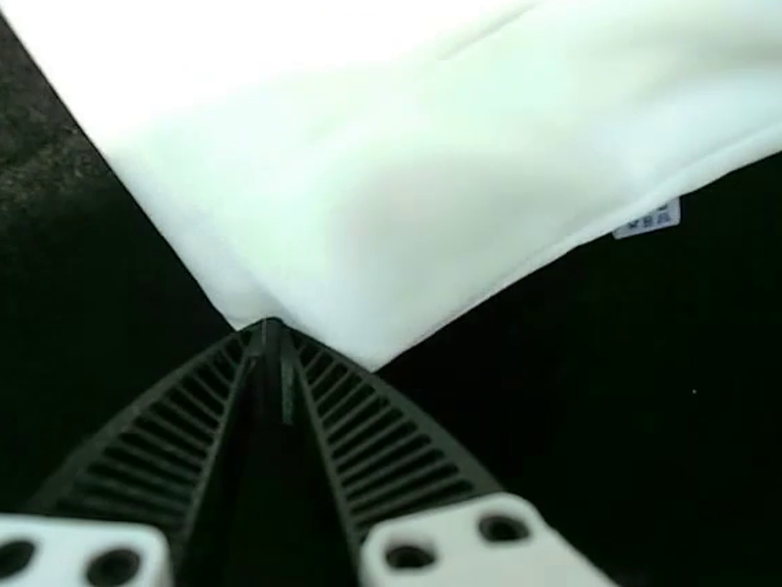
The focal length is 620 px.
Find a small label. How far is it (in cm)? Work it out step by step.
Location: (668, 216)
Edges: (623, 238), (679, 210)
Span in pixels = sqrt((679 - 623)**2 + (238 - 210)**2) = 63 px
Physical span ~ 1.4 cm
Distance from the camera = focal length * physical span / span in pixels = 620 * 1.4 / 63 = 13.8 cm
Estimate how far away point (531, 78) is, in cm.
13.6
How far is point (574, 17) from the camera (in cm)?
13.3
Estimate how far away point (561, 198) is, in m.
0.141
